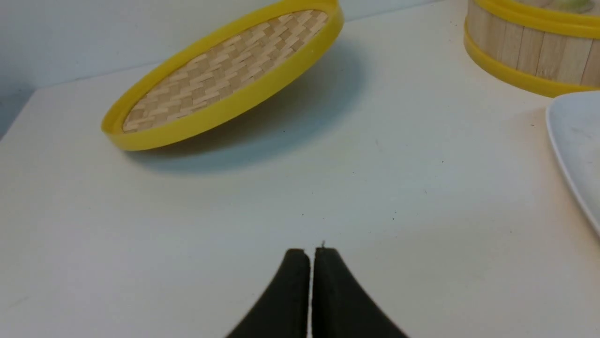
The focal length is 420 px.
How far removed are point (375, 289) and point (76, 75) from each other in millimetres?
486

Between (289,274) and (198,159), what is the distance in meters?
0.300

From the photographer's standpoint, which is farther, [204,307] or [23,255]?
[23,255]

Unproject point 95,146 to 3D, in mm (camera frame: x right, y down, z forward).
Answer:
(-204, -27, 425)

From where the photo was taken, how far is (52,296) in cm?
29.0

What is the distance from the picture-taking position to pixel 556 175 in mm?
302

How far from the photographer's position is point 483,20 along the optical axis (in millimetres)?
391

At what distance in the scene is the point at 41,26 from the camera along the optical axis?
502mm

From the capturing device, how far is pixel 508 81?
393mm

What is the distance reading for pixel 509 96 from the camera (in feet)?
1.251

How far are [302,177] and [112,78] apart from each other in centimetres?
33.3

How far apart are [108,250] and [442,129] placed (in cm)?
28.3

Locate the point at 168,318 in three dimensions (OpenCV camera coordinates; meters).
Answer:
(-0.082, 0.090, 0.263)

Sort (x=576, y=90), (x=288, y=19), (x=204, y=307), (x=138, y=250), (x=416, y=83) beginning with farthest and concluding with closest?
(x=288, y=19) → (x=416, y=83) → (x=576, y=90) → (x=138, y=250) → (x=204, y=307)

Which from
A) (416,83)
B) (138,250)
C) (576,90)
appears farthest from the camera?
(416,83)

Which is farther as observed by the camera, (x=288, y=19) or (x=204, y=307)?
(x=288, y=19)

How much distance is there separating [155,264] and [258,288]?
0.263 ft

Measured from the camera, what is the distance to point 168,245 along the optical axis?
309 mm

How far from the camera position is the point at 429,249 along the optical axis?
0.889ft

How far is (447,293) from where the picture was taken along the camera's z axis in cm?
24.7

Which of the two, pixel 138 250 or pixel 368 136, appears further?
pixel 368 136

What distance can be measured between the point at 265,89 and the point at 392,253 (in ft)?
0.487

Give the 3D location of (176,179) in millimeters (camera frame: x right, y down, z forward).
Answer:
(-106, 5, 365)
